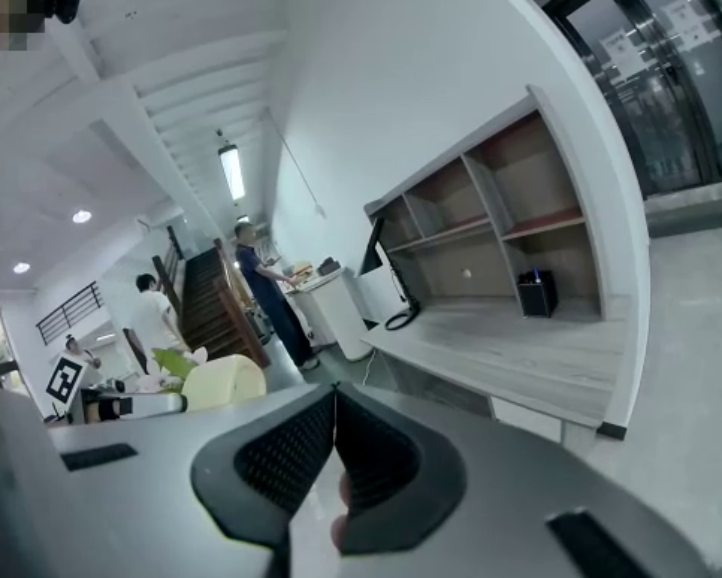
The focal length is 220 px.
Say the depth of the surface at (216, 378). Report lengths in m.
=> 0.23m
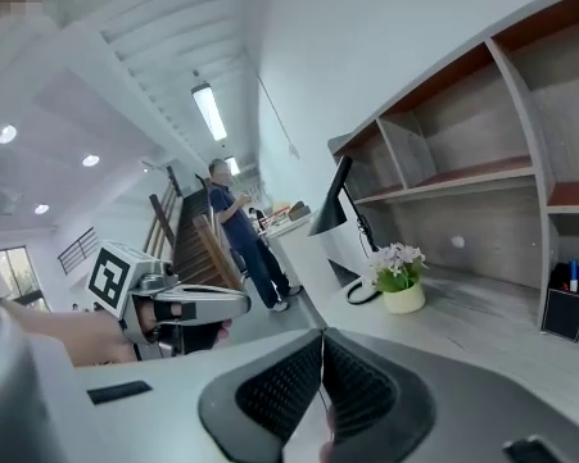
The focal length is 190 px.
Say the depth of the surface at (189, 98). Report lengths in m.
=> 2.07m
